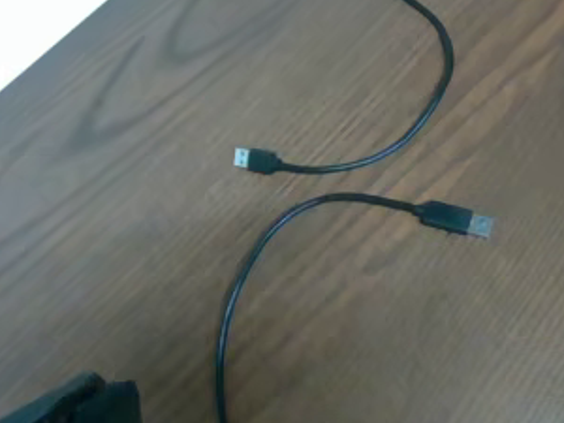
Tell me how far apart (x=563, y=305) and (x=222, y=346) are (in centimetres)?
19.1

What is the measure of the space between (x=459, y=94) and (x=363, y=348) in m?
0.180

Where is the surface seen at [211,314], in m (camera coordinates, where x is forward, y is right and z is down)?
(0.374, -0.040, 0.061)

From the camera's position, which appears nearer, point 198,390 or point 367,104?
point 198,390

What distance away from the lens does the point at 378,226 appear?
367 mm

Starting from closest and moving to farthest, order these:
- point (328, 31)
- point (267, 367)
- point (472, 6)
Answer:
point (267, 367) < point (472, 6) < point (328, 31)

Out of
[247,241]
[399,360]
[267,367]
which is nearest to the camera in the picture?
[399,360]

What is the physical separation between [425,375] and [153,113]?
27.5 cm

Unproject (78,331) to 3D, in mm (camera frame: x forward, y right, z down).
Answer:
(396, -120, 72)

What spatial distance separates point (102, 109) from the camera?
1.589 ft

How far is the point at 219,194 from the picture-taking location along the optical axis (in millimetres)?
414

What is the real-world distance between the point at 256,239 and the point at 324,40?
16.6 centimetres

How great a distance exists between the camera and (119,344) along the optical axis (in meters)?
0.384

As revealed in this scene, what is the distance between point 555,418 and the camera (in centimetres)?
28.6

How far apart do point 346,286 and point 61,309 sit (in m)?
0.181

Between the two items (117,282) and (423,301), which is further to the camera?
(117,282)

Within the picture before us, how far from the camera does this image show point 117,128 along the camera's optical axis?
0.470 m

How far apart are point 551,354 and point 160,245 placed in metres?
0.246

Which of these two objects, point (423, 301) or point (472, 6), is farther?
point (472, 6)

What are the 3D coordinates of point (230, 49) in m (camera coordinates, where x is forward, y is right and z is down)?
(0.476, -0.038, -0.123)

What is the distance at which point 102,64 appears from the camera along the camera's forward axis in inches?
20.07

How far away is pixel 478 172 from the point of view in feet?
1.192

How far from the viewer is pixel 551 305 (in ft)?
1.023
